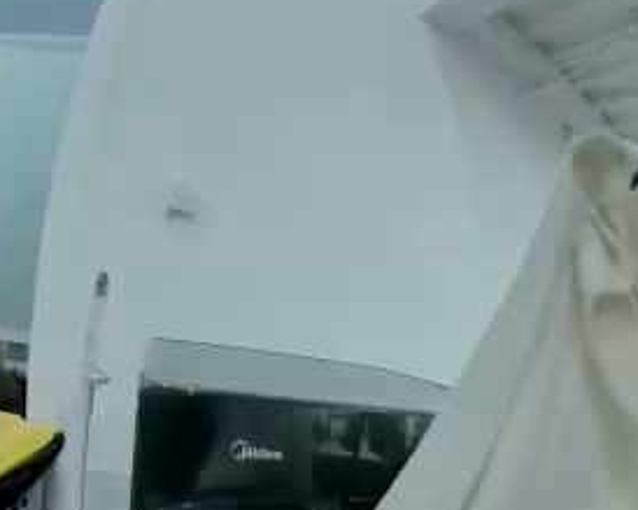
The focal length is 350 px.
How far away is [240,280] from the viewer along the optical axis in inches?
40.48

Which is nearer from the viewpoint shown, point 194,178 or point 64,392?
point 64,392

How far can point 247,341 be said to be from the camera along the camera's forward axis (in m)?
1.006

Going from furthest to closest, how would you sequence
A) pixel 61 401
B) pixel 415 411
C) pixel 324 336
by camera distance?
1. pixel 324 336
2. pixel 61 401
3. pixel 415 411

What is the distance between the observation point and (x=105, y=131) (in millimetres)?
930

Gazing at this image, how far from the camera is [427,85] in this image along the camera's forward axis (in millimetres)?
1498

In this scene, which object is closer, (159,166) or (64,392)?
(64,392)

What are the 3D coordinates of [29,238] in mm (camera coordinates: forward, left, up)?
(1044, 1017, 134)

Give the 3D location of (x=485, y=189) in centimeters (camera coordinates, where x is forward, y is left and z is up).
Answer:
(156.5, -70.6, 30.0)

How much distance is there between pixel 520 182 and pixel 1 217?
218.5cm

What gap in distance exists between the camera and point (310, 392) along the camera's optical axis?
32.3 centimetres

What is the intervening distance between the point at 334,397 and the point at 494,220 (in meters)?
1.482

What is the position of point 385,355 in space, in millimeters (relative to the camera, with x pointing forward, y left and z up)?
(1217, -240, -337)

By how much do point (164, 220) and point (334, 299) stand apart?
57.4 cm

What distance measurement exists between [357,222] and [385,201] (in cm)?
14.5

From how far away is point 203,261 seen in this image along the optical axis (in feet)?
3.249

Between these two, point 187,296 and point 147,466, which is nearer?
point 147,466

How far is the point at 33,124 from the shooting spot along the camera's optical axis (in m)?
1.112

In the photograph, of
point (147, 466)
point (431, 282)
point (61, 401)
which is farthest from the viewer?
point (431, 282)

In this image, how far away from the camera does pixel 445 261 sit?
4.586 ft

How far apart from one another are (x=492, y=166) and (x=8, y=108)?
1.970 meters

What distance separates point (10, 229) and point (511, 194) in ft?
6.760

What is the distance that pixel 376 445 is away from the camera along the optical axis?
0.302m
